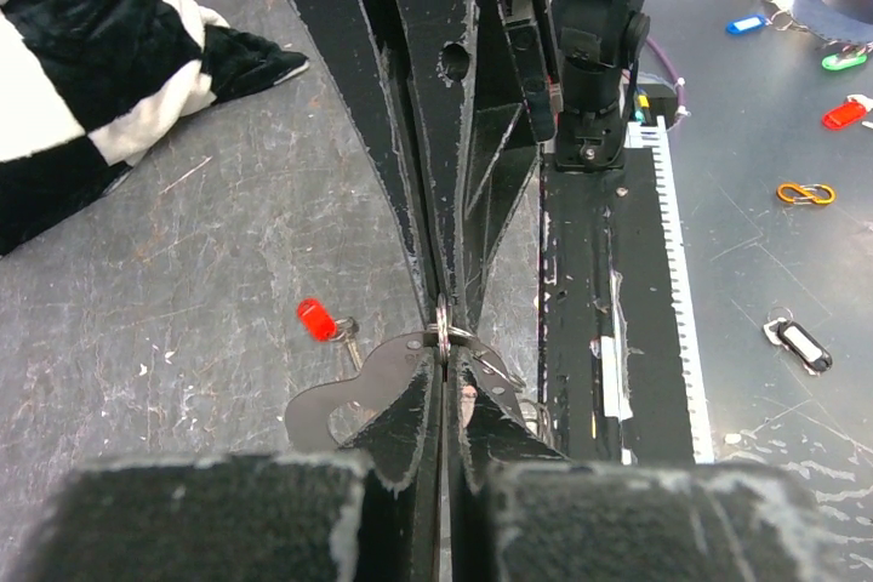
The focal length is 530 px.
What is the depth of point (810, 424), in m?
0.398
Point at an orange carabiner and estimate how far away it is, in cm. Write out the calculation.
Location: (809, 197)
Endpoints: (777, 194), (836, 194)
Size in pixels = 836 - 777 = 59 px
Physical size ~ 5.5 cm
Distance from the camera = focal length * physical size / size in pixels = 530 * 5.5 / 59 = 49.4 cm
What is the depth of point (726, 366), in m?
0.426
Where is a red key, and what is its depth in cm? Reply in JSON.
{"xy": [313, 314], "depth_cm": 47.4}
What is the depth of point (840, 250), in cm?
47.0
